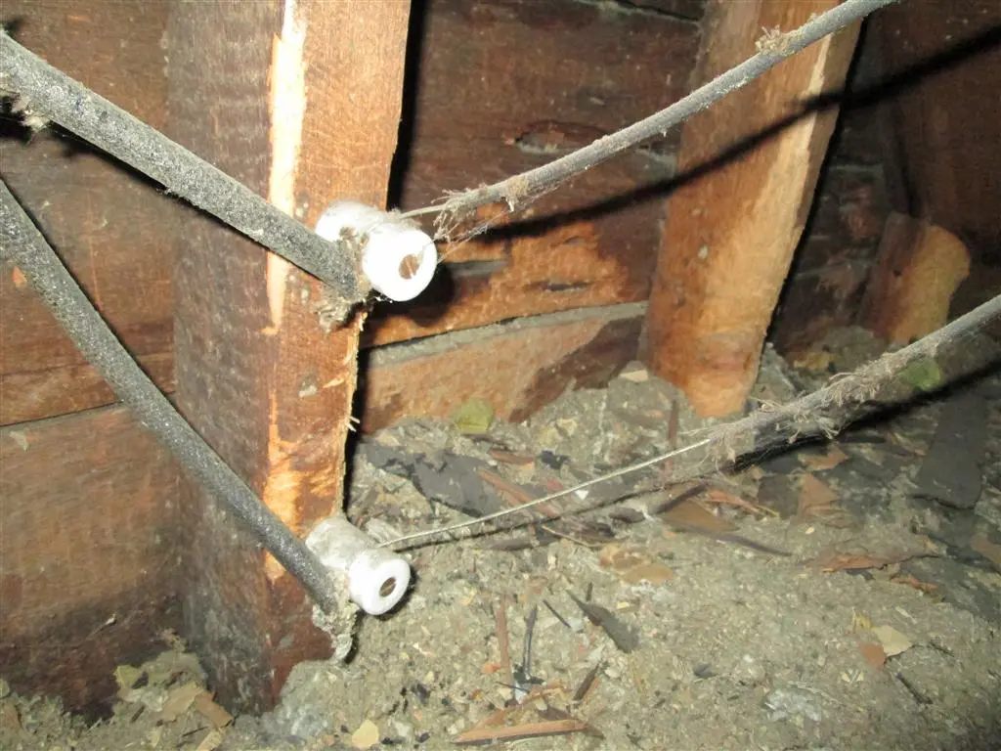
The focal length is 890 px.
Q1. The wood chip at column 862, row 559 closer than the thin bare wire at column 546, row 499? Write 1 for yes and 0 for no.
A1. 0

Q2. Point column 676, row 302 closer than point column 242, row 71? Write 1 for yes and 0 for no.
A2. 0

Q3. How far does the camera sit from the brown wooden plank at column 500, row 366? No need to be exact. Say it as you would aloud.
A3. Seventy-two centimetres

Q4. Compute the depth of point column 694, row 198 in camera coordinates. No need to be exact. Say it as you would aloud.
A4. Seventy-six centimetres

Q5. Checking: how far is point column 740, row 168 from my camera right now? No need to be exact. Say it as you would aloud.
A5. Seventy-two centimetres

